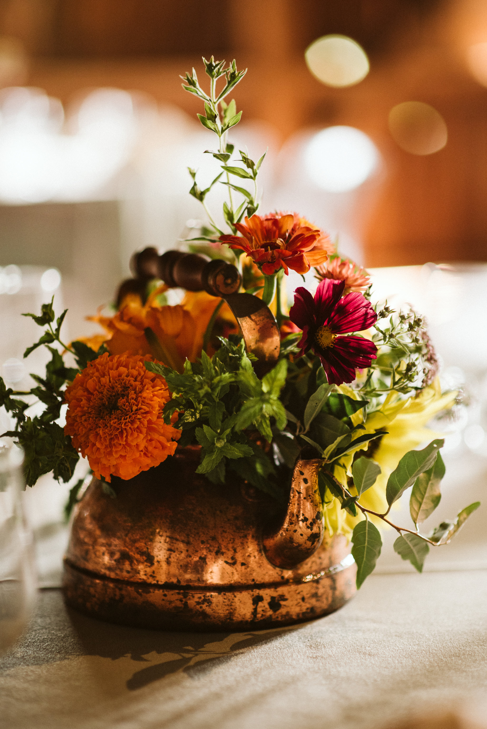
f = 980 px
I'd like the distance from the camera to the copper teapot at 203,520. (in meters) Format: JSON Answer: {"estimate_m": 0.582}
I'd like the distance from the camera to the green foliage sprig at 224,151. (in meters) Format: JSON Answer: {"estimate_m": 0.586}
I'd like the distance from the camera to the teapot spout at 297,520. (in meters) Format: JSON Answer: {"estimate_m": 0.564}
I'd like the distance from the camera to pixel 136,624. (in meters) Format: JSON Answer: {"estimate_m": 0.596}
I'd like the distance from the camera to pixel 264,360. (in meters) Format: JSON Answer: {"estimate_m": 0.573}
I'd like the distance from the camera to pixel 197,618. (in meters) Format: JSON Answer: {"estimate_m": 0.583}
